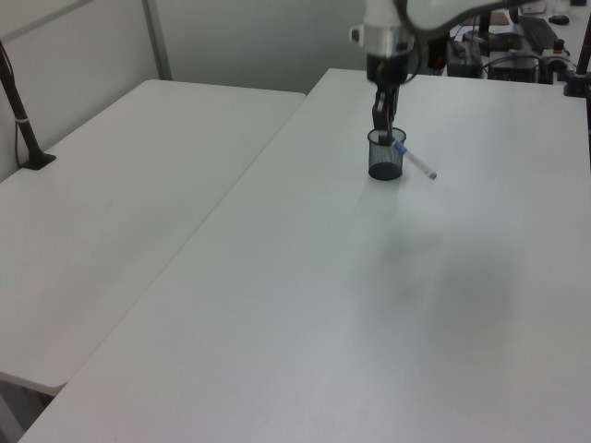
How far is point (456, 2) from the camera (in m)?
0.81
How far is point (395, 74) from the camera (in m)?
0.99
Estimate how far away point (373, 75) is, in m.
1.01
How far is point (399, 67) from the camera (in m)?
0.99
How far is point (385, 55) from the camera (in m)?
0.98
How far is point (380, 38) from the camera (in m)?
0.96
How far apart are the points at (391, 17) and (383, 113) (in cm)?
16.3
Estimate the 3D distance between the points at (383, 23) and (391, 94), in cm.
13.5
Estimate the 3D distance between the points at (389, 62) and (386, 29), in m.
0.06
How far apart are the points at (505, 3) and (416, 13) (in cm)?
12.5
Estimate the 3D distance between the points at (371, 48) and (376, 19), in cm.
5.0
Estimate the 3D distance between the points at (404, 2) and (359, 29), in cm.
18.1
